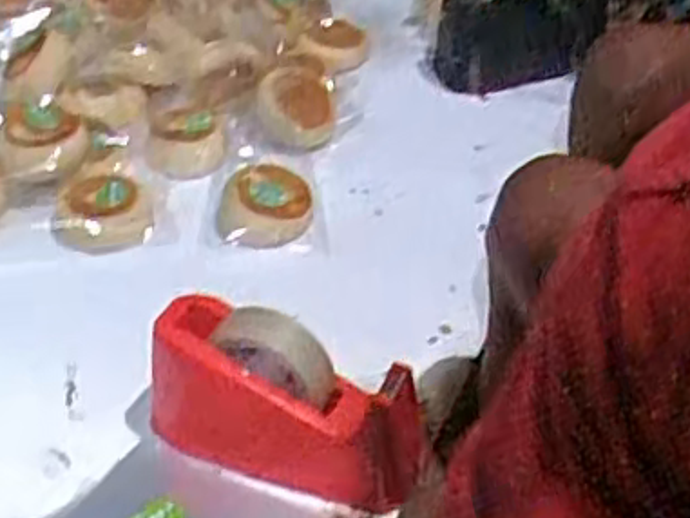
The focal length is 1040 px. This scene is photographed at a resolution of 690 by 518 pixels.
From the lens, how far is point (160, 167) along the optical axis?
3.560 ft

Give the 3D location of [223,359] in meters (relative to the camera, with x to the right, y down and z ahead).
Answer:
(-0.086, 0.071, 0.728)

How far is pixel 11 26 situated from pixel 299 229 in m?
0.544

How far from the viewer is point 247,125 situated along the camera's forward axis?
112.7 cm

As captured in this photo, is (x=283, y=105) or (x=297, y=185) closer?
(x=297, y=185)

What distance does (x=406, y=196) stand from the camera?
1.088 metres

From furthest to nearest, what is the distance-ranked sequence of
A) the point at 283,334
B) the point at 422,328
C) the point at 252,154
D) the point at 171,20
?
the point at 171,20, the point at 252,154, the point at 422,328, the point at 283,334

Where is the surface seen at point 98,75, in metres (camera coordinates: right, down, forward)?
(-0.279, -0.208, 1.162)

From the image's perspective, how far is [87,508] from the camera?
733mm

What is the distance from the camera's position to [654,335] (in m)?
0.814

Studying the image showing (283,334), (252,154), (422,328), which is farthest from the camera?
(252,154)

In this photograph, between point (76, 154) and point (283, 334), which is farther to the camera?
point (76, 154)

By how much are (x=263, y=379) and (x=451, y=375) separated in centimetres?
20.0

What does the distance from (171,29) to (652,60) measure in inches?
21.32

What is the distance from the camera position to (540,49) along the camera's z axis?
130.0 cm

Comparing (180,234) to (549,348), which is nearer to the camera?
(549,348)

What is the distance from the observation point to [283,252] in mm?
986

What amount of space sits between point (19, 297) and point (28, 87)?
30.7 centimetres

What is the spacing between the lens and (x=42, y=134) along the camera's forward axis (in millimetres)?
1064

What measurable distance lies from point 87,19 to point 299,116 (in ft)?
0.956

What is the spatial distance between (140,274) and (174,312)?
24.3 cm

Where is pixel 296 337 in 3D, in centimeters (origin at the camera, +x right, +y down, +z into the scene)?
(-3.5, 5.6, 73.4)

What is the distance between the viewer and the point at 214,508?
74.4cm
